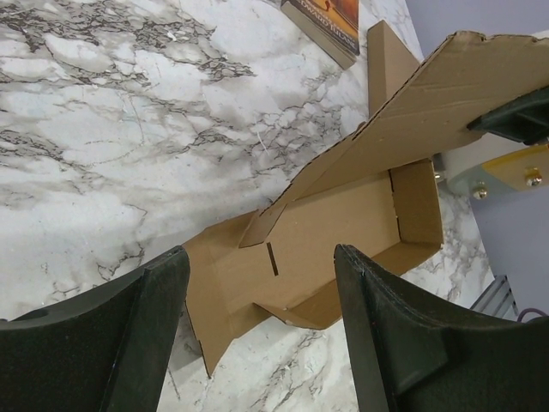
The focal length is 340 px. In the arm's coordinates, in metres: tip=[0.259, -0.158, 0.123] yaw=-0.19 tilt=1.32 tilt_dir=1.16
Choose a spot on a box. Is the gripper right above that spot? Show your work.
Box: at (262, 263)
Where the gripper would land: (156, 282)
Gap right in the picture ≈ 0.084 m
Gap up in the picture ≈ 0.022 m
Picture right, in the arm's axes = (cos(yaw), sin(yaw)) = (cos(-0.19), sin(-0.19)) = (0.982, -0.189)
Picture up, in the arm's axes = (-sin(yaw), cos(yaw)) = (0.189, 0.982)
Move = gap right × picture right + gap up × picture up = 0.084 × (0.982, -0.189) + 0.022 × (0.189, 0.982) = (0.087, 0.006) m
Goal = tip + move = (0.259, -0.158) + (0.087, 0.006) = (0.346, -0.152) m
Length of the move = √(0.087² + 0.006²) = 0.087 m
Lined up (within 0.02 m)? 0.087 ≥ 0.02, so no
